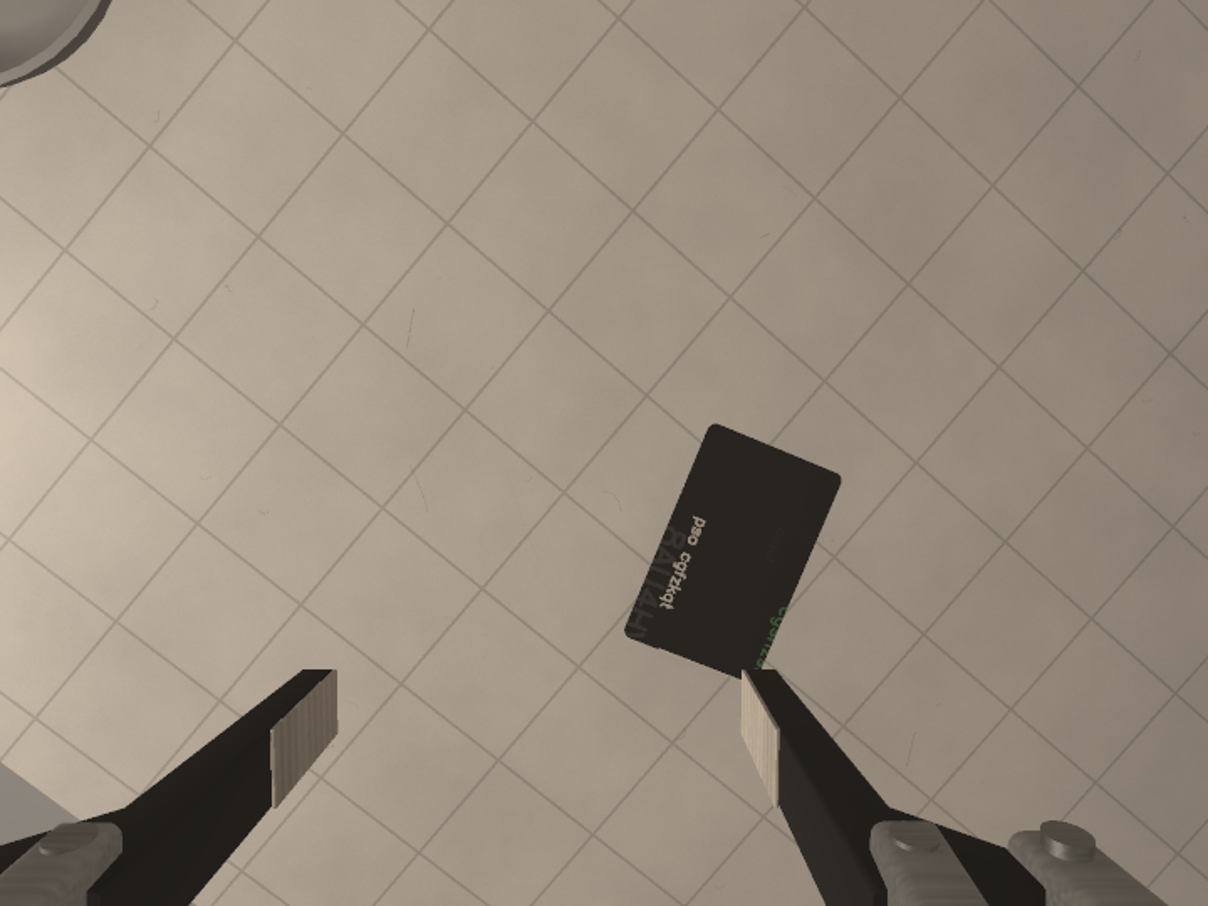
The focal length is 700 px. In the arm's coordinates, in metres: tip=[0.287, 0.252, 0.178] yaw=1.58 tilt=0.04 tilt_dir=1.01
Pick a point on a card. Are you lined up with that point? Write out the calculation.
Card: pixel (732, 552)
Spot straight below the gripper: (557, 542)
Offset right in the image ~ 0.065 m
Offset up in the image ~ -0.005 m
Image right, in the arm's axes = (cos(yaw), sin(yaw)) = (cos(1.58), sin(1.58)) = (-0.009, 1.000)
Image up, in the arm's axes = (-sin(yaw), cos(yaw)) = (-1.000, -0.009)
Move = offset right * image right + offset up * image up = 0.065 * (-0.009, 1.000) + (-0.005) * (-1.000, -0.009) = (0.004, 0.065) m
Goal = tip + move = (0.287, 0.252) + (0.004, 0.065) = (0.291, 0.317) m
Length of the move = sqrt(0.004**2 + 0.065**2) = 0.065 m
Lined up (within 0.02 m)? 0.065 >= 0.02, so no
